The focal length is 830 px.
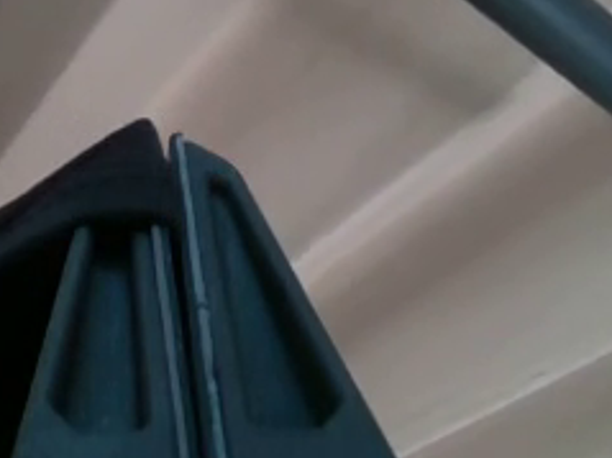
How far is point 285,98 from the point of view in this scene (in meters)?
0.503

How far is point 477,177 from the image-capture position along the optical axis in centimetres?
55.0

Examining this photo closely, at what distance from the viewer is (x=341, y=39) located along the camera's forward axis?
0.476 metres

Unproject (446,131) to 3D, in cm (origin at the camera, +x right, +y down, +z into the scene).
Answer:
(8.1, -5.8, 52.7)

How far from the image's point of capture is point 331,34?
0.472m

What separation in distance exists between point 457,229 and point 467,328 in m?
0.102

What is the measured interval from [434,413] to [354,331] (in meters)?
0.106

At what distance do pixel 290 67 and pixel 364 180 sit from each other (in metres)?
0.102

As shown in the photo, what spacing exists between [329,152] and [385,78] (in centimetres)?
6.3

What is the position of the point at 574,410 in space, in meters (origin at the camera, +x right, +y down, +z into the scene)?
(0.196, 0.137, 0.691)

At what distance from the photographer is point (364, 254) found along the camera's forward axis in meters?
0.595

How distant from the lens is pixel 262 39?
1.538 feet

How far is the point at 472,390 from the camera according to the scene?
2.246 feet

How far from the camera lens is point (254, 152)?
533 millimetres

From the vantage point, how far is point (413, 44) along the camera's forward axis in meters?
0.484

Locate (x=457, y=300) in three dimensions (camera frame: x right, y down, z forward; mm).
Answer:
(104, 51, 635)
